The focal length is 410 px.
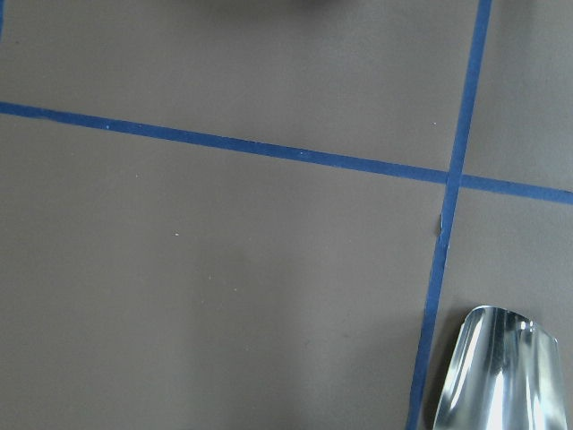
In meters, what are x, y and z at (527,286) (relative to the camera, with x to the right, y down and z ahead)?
(0.189, 0.057, 0.325)

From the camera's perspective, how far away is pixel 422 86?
1.080 feet

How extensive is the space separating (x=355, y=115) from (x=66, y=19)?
25.8 centimetres

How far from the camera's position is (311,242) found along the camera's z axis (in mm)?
337

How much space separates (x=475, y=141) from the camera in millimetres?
327

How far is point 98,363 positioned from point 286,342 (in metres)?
0.16

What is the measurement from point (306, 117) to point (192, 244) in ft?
0.46

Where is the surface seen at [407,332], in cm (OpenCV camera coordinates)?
(9.6, 9.5, 33.1)

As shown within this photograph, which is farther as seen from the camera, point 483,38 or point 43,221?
point 43,221

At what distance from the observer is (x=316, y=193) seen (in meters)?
0.34

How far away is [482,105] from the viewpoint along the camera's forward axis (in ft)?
1.07

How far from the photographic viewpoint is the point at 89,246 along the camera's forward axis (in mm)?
350

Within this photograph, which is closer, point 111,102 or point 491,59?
point 491,59

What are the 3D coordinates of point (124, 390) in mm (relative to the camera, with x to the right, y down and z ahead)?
(-138, 149, 348)

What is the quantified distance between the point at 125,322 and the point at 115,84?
0.657 ft

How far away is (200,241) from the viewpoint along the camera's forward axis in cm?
34.3

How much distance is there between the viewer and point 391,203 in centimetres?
33.2

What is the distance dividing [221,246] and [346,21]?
0.685ft

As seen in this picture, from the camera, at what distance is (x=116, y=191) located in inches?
13.71

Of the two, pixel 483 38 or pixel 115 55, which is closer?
pixel 483 38

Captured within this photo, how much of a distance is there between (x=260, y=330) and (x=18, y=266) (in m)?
0.22
